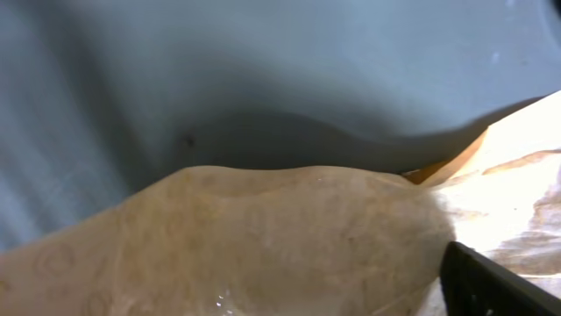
Input: Please report the distance between the lens and point (511, 43).
a. 15.5 centimeters
b. 2.9 centimeters
c. 5.1 centimeters
d. 8.9 centimeters
Output: d. 8.9 centimeters
Input: What's the depth of point (401, 109) in this frame?
a. 9.6 centimeters
b. 19.6 centimeters
Output: a. 9.6 centimeters
Input: Find the real distance, not the image one, between point (401, 109) and point (410, 140). Answer in cm.
Output: 1.2 centimeters
Input: Depth reading at point (410, 140)?
a. 18.1 centimeters
b. 9.9 centimeters
Output: b. 9.9 centimeters
